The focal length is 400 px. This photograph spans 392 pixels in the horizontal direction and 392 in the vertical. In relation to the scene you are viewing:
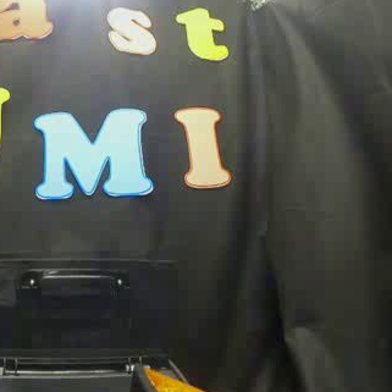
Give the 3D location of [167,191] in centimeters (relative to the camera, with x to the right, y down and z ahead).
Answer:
(-8.5, -1.7, 122.9)

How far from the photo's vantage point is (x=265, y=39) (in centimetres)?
145.2

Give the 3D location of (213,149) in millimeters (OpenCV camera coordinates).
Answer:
(61, -171, 1307)

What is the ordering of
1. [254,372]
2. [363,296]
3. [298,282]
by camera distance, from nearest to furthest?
[363,296] → [298,282] → [254,372]

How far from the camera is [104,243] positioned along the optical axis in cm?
113.7

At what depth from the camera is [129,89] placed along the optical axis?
48.79 inches

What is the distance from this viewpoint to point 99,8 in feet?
4.18

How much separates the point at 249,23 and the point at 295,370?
1394 mm

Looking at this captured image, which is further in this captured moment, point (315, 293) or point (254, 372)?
point (254, 372)

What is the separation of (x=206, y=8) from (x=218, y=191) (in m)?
0.84

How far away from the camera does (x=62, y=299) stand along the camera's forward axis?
0.62 meters

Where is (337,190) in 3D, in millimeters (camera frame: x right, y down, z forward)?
(431, -25, 1145)

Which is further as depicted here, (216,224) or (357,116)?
(216,224)

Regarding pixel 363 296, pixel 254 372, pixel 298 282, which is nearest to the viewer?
pixel 363 296

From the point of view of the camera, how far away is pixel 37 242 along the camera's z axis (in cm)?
107.0

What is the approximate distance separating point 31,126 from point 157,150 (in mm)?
394

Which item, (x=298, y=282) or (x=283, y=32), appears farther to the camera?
(x=283, y=32)

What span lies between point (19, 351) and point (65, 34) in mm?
1130

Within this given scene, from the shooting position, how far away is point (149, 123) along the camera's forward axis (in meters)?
1.24

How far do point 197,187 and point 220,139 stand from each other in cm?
20.5

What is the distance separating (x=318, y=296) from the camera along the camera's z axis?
111.8cm

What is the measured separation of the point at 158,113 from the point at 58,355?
0.90 m

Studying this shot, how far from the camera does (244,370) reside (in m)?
1.30
